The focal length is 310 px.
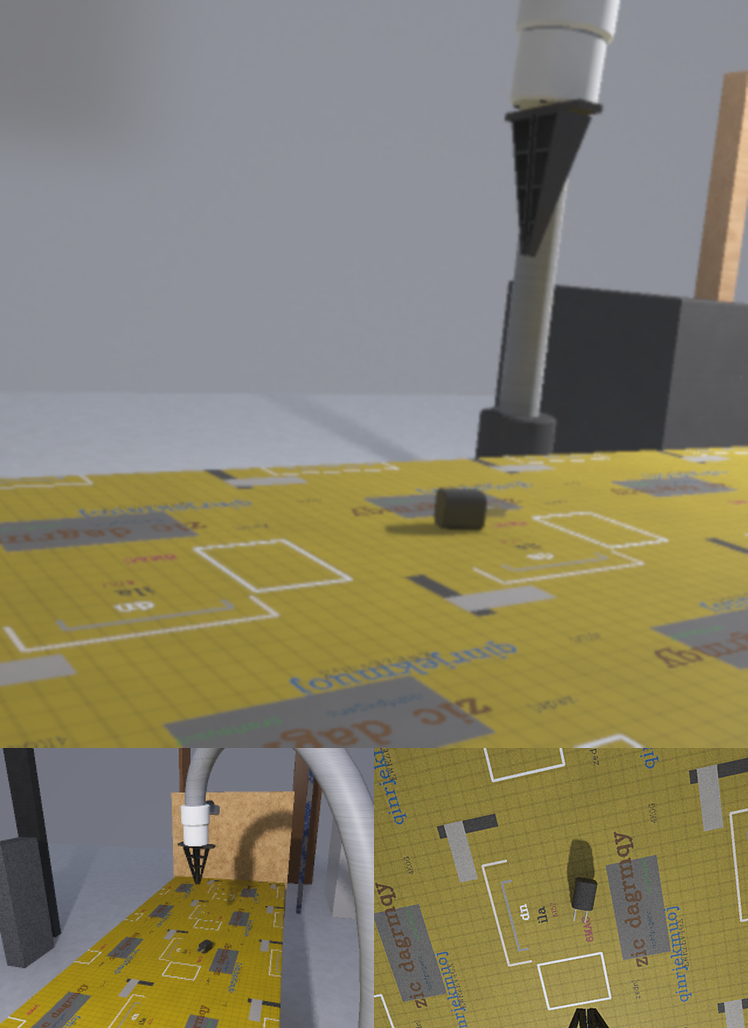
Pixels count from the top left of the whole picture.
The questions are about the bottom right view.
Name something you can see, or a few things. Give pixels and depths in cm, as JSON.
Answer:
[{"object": "plug", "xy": [583, 895], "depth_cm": 33.3}]

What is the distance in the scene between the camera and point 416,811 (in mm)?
344

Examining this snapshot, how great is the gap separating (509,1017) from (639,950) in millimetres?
183

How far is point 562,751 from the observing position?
1.080ft

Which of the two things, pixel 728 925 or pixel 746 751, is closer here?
pixel 746 751

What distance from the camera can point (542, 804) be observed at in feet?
1.118

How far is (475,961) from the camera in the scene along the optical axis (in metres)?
0.380

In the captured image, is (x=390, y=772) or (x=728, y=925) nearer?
(x=390, y=772)

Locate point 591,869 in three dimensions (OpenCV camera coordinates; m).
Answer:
(0.034, -0.021, 0.355)

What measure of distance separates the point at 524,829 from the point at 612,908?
0.445 feet

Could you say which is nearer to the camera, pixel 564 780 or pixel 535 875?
pixel 564 780

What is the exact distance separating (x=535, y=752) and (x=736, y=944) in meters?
0.317

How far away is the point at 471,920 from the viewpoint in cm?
36.9

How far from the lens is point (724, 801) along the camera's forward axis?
337 millimetres

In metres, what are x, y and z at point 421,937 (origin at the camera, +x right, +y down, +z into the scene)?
(-0.166, 0.059, 0.375)

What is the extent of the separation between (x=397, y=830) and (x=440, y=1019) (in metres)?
0.238

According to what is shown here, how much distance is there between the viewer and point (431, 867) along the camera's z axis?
35.7cm

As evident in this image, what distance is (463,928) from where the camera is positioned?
37.2cm
